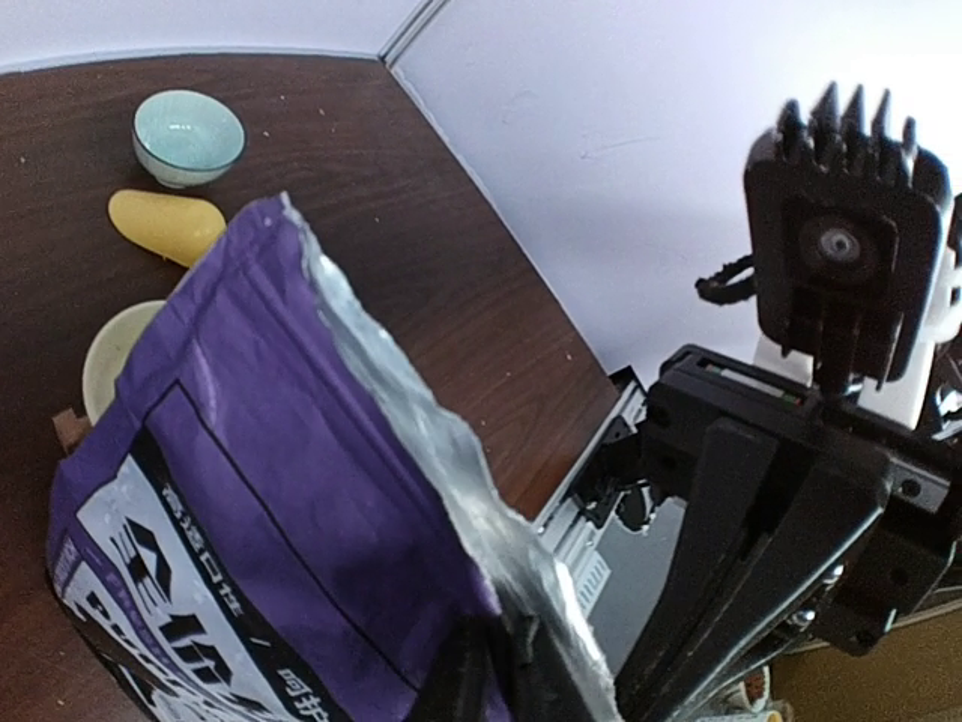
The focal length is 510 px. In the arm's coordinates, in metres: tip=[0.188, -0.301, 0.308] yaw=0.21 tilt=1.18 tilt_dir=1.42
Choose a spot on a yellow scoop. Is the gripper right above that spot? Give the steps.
Yellow scoop: at (166, 226)
Going straight down, the gripper lands at: (210, 642)
Offset right in the picture ≈ -0.140 m
Offset up in the picture ≈ 0.291 m
Picture right, in the arm's axes = (cos(yaw), sin(yaw)) = (cos(0.21), sin(0.21)) = (0.978, 0.208)
Picture up, in the arm's axes = (-sin(yaw), cos(yaw)) = (-0.208, 0.978)
Move = offset right * picture right + offset up * picture up = -0.140 * (0.978, 0.208) + 0.291 * (-0.208, 0.978) = (-0.197, 0.255) m
Goal = tip + move = (0.188, -0.301) + (-0.197, 0.255) = (-0.009, -0.046) m
Distance to move = sqrt((-0.197)^2 + 0.255^2) = 0.322 m
Lined up (within 0.02 m)? 0.322 >= 0.02, so no
